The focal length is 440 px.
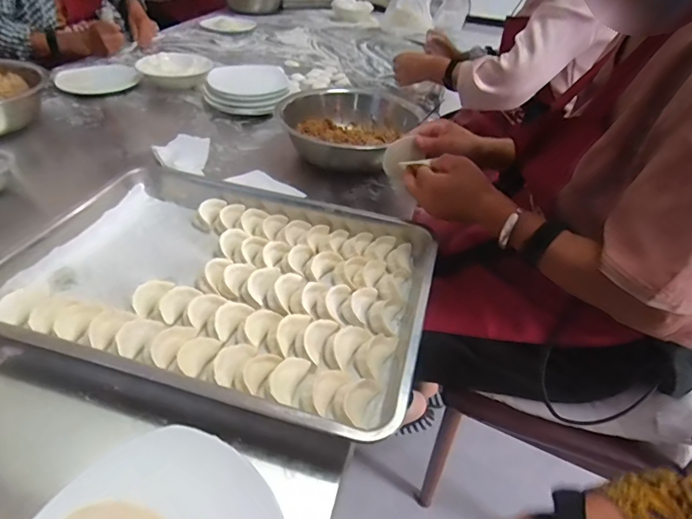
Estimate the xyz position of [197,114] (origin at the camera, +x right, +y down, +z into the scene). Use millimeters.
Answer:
(-340, -333, 1009)

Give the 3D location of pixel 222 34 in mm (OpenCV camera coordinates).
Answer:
(-435, -794, 1551)

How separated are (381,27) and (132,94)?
1.16 metres

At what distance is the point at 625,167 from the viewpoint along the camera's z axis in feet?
1.54

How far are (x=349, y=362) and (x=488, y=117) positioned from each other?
0.91 meters

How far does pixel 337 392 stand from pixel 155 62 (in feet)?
3.50

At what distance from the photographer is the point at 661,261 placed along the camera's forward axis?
391 mm

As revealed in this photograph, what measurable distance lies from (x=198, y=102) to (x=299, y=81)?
0.983 feet

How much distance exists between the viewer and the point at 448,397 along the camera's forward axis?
26.95 inches

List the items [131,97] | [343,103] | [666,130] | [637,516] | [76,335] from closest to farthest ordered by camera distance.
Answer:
[637,516]
[666,130]
[76,335]
[343,103]
[131,97]

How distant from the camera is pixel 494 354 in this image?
60.5 cm

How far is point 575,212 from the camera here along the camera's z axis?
508mm

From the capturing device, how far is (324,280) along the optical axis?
0.59 metres

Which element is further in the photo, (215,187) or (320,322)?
(215,187)

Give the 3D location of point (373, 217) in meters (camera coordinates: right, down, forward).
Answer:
(0.040, -0.061, 0.642)

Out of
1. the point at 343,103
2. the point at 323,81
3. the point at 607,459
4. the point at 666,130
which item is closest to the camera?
the point at 666,130

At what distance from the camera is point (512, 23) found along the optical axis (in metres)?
1.05

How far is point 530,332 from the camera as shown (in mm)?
597

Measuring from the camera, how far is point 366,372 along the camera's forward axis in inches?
18.43

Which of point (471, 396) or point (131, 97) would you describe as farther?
point (131, 97)

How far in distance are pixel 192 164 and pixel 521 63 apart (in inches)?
27.46

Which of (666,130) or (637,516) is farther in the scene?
(666,130)

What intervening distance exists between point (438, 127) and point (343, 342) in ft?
1.29
